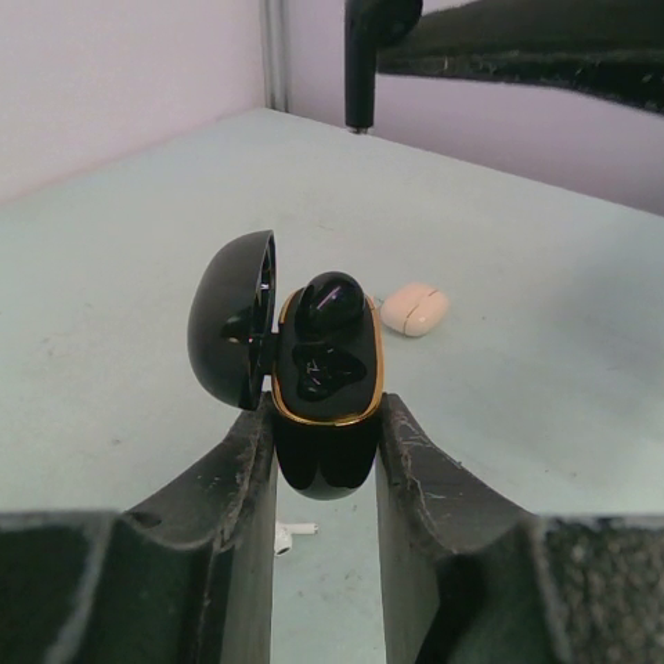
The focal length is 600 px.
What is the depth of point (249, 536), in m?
0.08
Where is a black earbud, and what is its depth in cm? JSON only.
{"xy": [367, 31], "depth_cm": 11.0}
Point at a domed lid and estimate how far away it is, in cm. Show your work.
Pixel: (231, 311)
Opposite edges: (190, 317), (273, 320)
Size in the image = sqrt((273 - 190)**2 + (320 - 317)**2) = 83 px
True size ~ 1.6 cm
Depth = focal length * true size / size in the image = 600 * 1.6 / 83 = 11.6 cm
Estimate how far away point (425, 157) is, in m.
0.77
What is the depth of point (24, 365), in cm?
44.2
